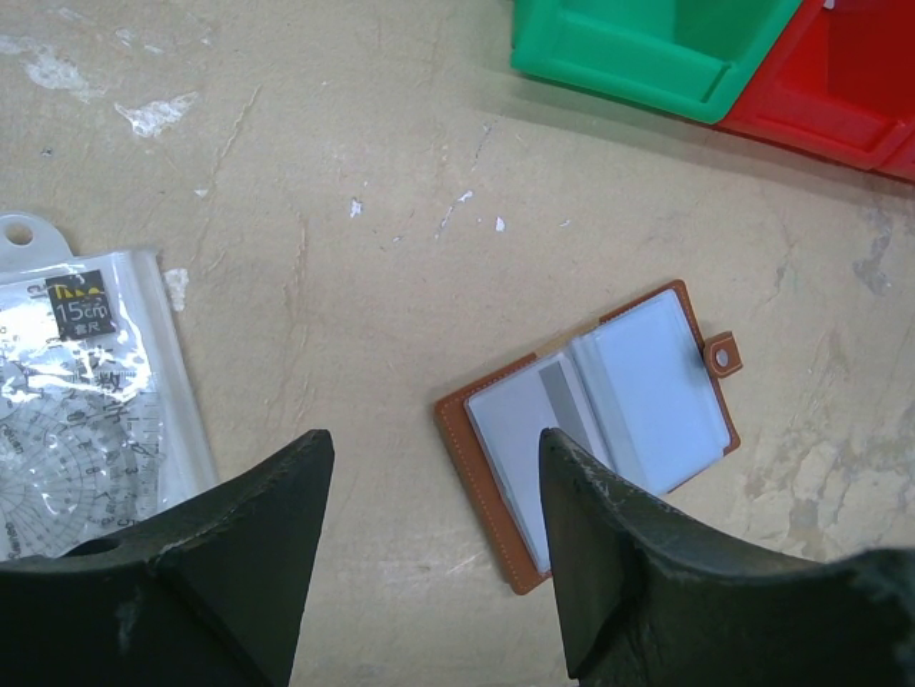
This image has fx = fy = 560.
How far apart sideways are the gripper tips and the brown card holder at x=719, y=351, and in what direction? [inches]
right 5.7 in
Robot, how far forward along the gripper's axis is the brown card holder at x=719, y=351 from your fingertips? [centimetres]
11.5 cm
